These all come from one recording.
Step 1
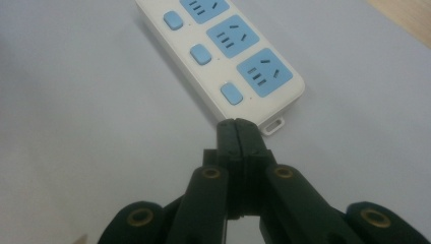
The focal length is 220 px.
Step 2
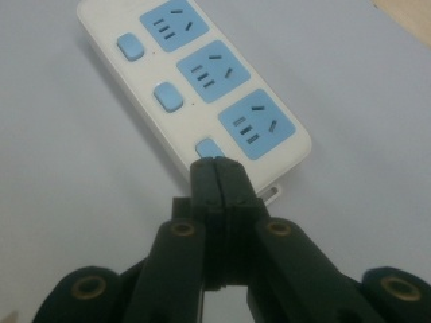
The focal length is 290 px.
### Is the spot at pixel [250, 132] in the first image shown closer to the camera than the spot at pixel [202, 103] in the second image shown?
Yes.

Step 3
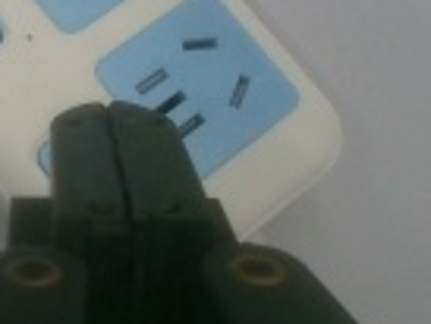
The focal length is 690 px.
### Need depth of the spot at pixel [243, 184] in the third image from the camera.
15.2 centimeters.

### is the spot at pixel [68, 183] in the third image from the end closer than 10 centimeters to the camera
No.

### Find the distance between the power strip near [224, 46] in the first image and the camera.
18.3 centimeters.

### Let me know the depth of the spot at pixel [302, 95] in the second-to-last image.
21.6 centimeters.

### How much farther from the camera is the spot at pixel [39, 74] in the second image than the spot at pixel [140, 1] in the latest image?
4.2 centimeters.

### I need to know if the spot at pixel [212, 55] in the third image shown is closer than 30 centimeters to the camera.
Yes.

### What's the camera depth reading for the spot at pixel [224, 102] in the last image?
15.4 centimeters.

